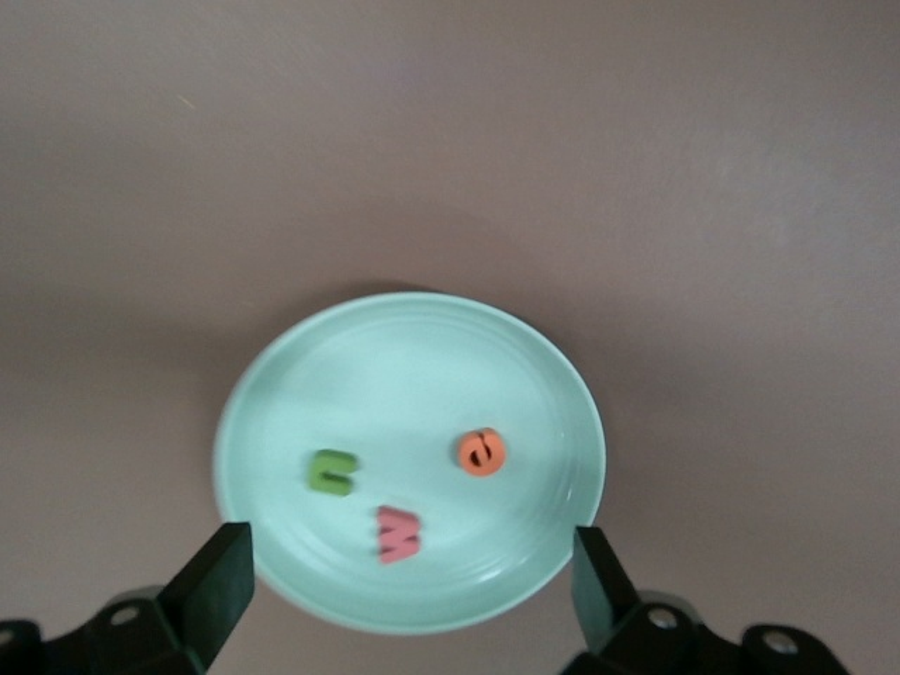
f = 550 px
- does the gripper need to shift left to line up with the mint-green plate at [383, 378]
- yes
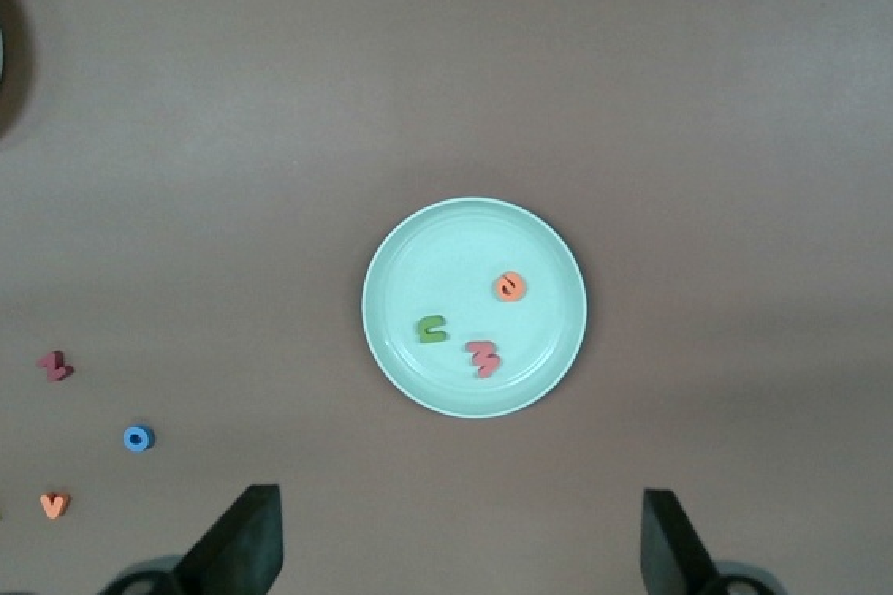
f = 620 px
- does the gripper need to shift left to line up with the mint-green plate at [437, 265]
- yes
